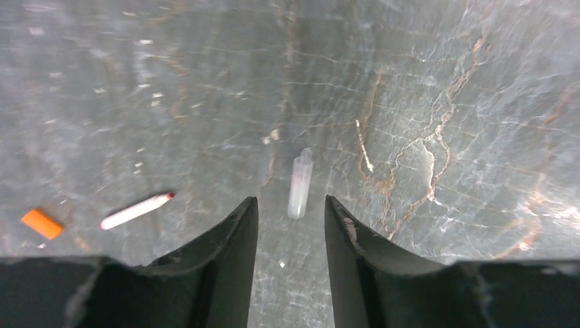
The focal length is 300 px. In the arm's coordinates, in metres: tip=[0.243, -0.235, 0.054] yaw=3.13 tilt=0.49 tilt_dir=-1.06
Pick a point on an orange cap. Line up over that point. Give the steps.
Orange cap: at (37, 220)
Where the gripper would land: (307, 167)
Error right in the picture ≈ -0.246 m
Error up in the picture ≈ -0.079 m
Picture right, in the arm's axes = (cos(yaw), sin(yaw)) = (cos(3.13), sin(3.13)) = (-1.000, 0.012)
Picture up, in the arm's axes = (-sin(yaw), cos(yaw)) = (-0.012, -1.000)
Move = error right × picture right + error up × picture up = -0.246 × (-1.000, 0.012) + (-0.079) × (-0.012, -1.000) = (0.247, 0.076) m
Target = tip + move = (0.243, -0.235) + (0.247, 0.076) = (0.490, -0.159) m
Distance to move = √(0.247² + 0.076²) = 0.258 m
Lined up before the move (within 0.02 m)? 0.258 ≥ 0.02, so no
